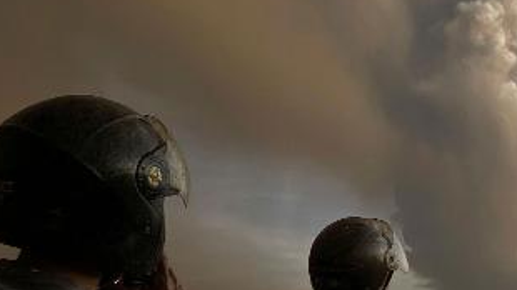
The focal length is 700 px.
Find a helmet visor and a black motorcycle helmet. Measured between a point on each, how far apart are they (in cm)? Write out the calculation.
Helmet visor: pixel (164, 165), depth ~ 115.1 cm
Black motorcycle helmet: pixel (82, 184), depth ~ 102.9 cm
Difference in the image plane ~ 9.6 cm
Depth difference = 115.1 - 102.9 = 12.2 cm
Distance = sqrt(difference in the image plane**2 + depth difference**2) = sqrt(9.6**2 + 12.2**2) = 15.5 cm
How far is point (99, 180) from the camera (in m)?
1.039
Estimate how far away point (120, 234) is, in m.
1.040
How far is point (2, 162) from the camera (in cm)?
103.8
